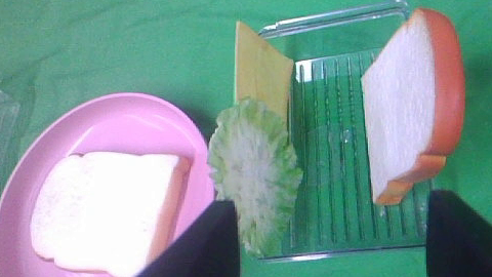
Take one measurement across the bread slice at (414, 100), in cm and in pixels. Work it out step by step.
Real size: about 10.7 cm
Edge pixels: (407, 20), (421, 180)
Size in pixels = sqrt((421 - 407)^2 + (180 - 20)^2) = 161 px
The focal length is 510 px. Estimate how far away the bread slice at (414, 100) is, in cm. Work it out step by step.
Depth = focal length * real size / size in pixels = 510 * 10.7 / 161 = 33.9 cm
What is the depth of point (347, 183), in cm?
41.1
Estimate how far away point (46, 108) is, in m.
0.534
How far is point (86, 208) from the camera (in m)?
0.439
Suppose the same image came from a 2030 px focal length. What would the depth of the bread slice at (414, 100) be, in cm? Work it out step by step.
Depth = focal length * real size / size in pixels = 2030 * 10.7 / 161 = 134.9 cm
